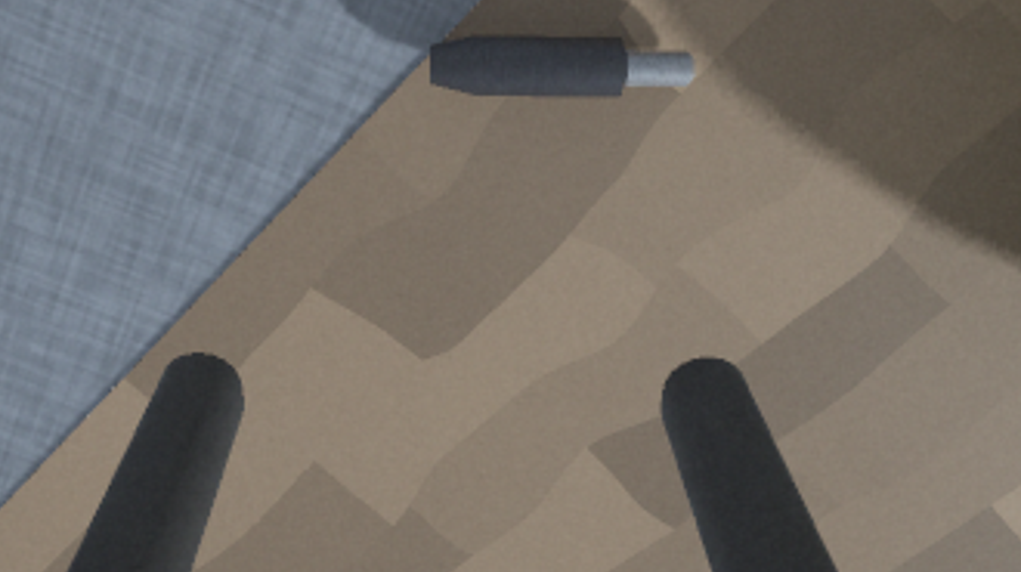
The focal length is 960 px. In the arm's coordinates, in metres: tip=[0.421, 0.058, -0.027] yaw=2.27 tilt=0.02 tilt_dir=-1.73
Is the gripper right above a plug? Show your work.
Plug: pixel (555, 66)
Where the gripper would land: (455, 219)
Gap right in the image ≈ 0.015 m
Gap up in the image ≈ 0.029 m
Image right, in the arm's axes = (cos(yaw), sin(yaw)) = (cos(2.27), sin(2.27)) = (-0.644, 0.765)
Image up, in the arm's axes = (-sin(yaw), cos(yaw)) = (-0.765, -0.644)
Move = gap right × image right + gap up × image up = 0.015 × (-0.644, 0.765) + 0.029 × (-0.765, -0.644) = (-0.032, -0.007) m
Goal = tip + move = (0.421, 0.058) + (-0.032, -0.007) = (0.389, 0.051) m
Length of the move = √((-0.032)² + (-0.007)²) = 0.033 m
Lined up (within 0.02 m)? 0.033 ≥ 0.02, so no
